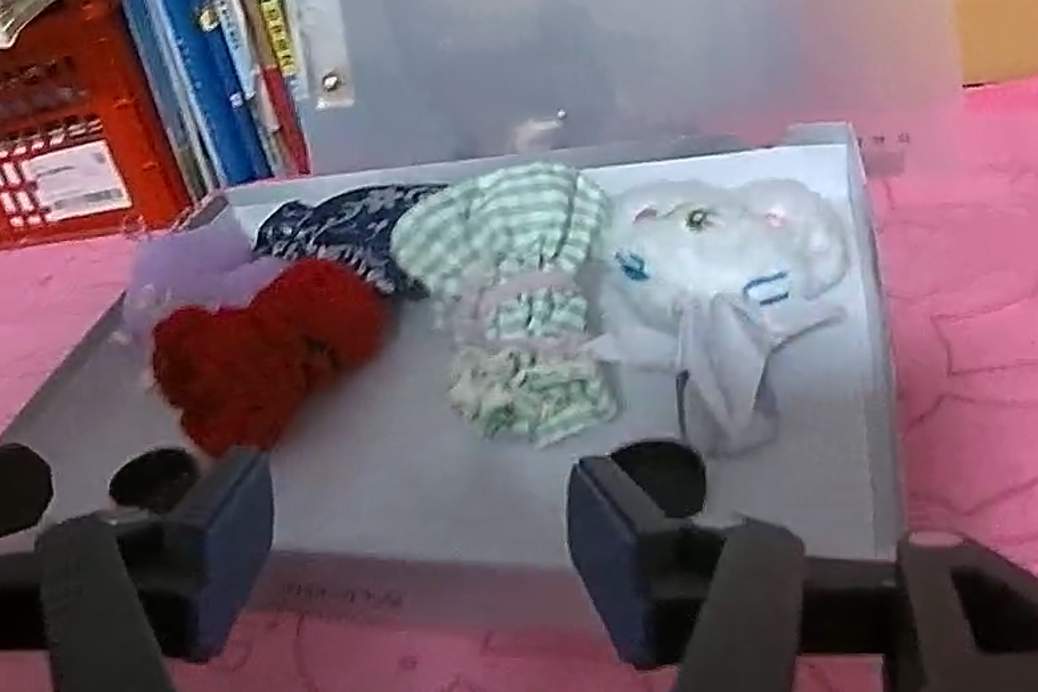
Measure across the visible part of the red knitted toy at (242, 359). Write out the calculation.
Physical span ≈ 8.4 cm
Opposite edges: (177, 418), (348, 267)
Apparent span = √((348 − 177)² + (418 − 267)²) = 228 px
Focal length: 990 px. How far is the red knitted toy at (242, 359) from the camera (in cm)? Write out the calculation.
Depth = focal length × physical span ÷ apparent span = 990 × 8.4 ÷ 228 = 36.5 cm
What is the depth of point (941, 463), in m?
0.258
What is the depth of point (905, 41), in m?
0.386
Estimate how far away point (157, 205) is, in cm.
55.0
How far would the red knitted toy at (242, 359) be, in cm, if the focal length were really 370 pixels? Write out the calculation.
Depth = focal length × physical span ÷ apparent span = 370 × 8.4 ÷ 228 = 13.6 cm
